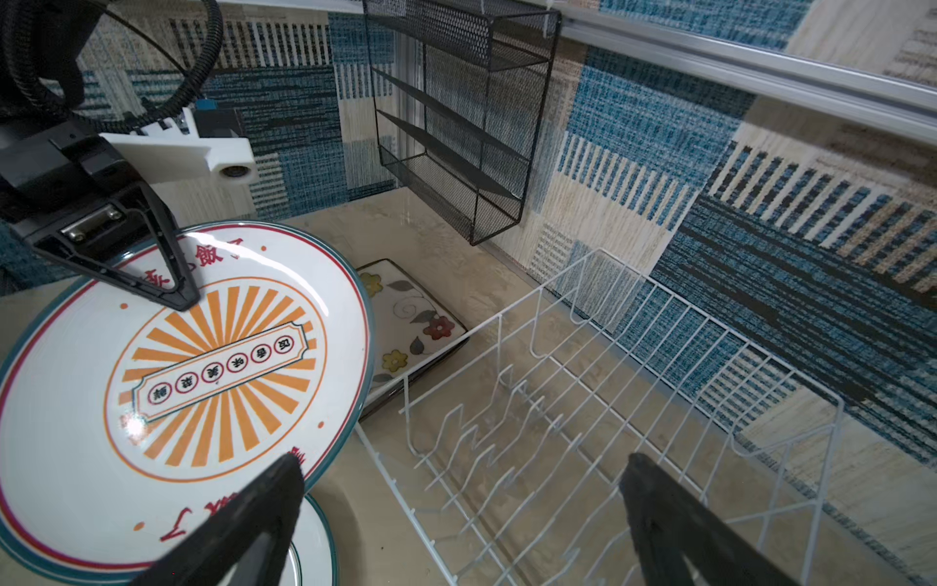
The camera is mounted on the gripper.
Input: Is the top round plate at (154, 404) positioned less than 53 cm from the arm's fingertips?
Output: yes
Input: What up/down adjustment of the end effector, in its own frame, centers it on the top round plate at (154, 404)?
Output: down: 5.7 cm
